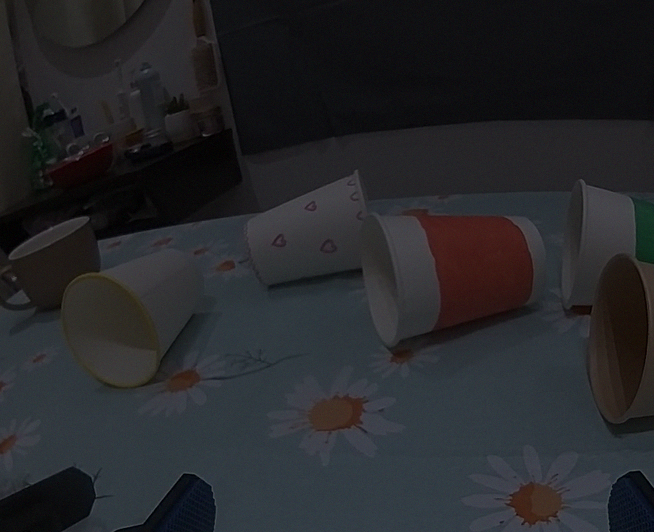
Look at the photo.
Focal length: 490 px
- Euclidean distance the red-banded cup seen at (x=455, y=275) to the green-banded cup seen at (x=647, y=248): 4 inches
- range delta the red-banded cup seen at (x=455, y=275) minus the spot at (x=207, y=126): -34 inches
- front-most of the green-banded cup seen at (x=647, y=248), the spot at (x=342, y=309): The green-banded cup seen at (x=647, y=248)
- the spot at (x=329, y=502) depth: 7 inches
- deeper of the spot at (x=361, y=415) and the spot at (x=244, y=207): The spot at (x=244, y=207)
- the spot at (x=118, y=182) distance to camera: 37 inches
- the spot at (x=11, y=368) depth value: 14 inches
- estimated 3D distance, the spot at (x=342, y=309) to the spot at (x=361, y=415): 4 inches
